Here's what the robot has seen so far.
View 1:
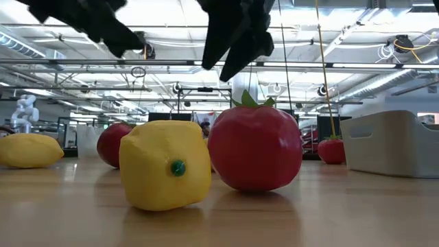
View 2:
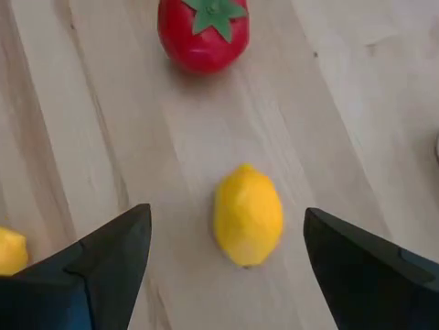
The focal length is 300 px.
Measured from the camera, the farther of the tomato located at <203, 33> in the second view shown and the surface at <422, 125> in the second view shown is the surface at <422, 125> in the second view shown.
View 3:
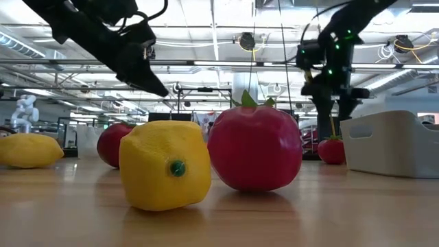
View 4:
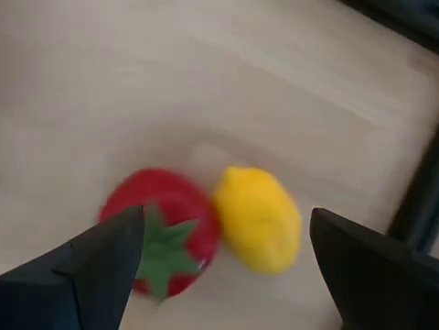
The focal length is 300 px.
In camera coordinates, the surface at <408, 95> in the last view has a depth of 21.1 cm.
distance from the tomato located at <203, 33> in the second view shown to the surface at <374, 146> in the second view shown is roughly 16.6 cm
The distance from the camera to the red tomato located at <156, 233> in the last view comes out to 14.2 cm.
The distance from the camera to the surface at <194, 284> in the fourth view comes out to 20.5 cm.
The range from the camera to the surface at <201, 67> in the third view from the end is 21.3 cm.
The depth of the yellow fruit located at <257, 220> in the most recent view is 16.1 cm.
